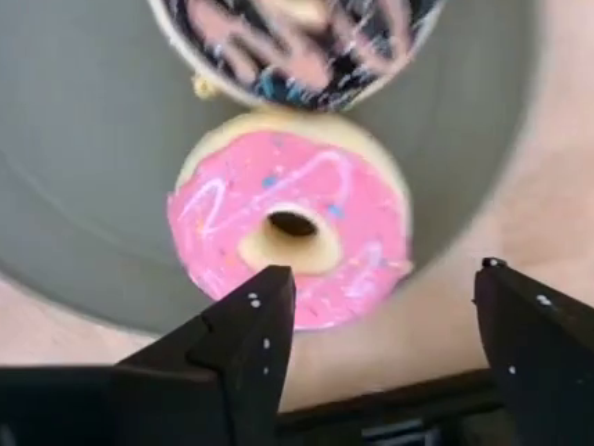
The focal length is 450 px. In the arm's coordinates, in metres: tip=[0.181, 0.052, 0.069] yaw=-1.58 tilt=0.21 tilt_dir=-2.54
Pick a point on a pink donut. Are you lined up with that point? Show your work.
Pink donut: pixel (291, 229)
Where the gripper would land: (364, 212)
Gap right in the picture ≈ -0.022 m
Gap up in the picture ≈ -0.012 m
Picture right, in the arm's axes = (cos(yaw), sin(yaw)) = (cos(-1.58), sin(-1.58)) = (-0.009, -1.000)
Picture up, in the arm's axes = (-sin(yaw), cos(yaw)) = (1.000, -0.009)
Move = gap right × picture right + gap up × picture up = -0.022 × (-0.009, -1.000) + (-0.012) × (1.000, -0.009) = (-0.012, 0.022) m
Goal = tip + move = (0.181, 0.052) + (-0.012, 0.022) = (0.169, 0.074) m
Length of the move = √((-0.012)² + 0.022²) = 0.025 m
Lined up (within 0.02 m)? 0.025 ≥ 0.02, so no
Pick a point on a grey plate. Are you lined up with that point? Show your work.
Grey plate: pixel (21, 155)
Where the gripper would land: (364, 212)
Gap right in the picture ≈ -0.114 m
Gap up in the picture ≈ 0.006 m
Picture right, in the arm's axes = (cos(yaw), sin(yaw)) = (cos(-1.58), sin(-1.58)) = (-0.009, -1.000)
Picture up, in the arm's axes = (-sin(yaw), cos(yaw)) = (1.000, -0.009)
Move = gap right × picture right + gap up × picture up = -0.114 × (-0.009, -1.000) + 0.006 × (1.000, -0.009) = (0.007, 0.114) m
Goal = tip + move = (0.181, 0.052) + (0.007, 0.114) = (0.188, 0.166) m
Length of the move = √(0.007² + 0.114²) = 0.114 m
Lined up (within 0.02 m)? 0.114 ≥ 0.02, so no
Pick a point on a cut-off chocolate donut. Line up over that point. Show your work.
Cut-off chocolate donut: pixel (298, 17)
Where the gripper would land: (364, 212)
Gap right in the picture ≈ -0.016 m
Gap up in the picture ≈ 0.054 m
Picture right, in the arm's axes = (cos(yaw), sin(yaw)) = (cos(-1.58), sin(-1.58)) = (-0.009, -1.000)
Picture up, in the arm's axes = (-sin(yaw), cos(yaw)) = (1.000, -0.009)
Move = gap right × picture right + gap up × picture up = -0.016 × (-0.009, -1.000) + 0.054 × (1.000, -0.009) = (0.054, 0.016) m
Goal = tip + move = (0.181, 0.052) + (0.054, 0.016) = (0.235, 0.068) m
Length of the move = √(0.054² + 0.016²) = 0.056 m
Lined up already (within 0.02 m)? 0.056 ≥ 0.02, so no
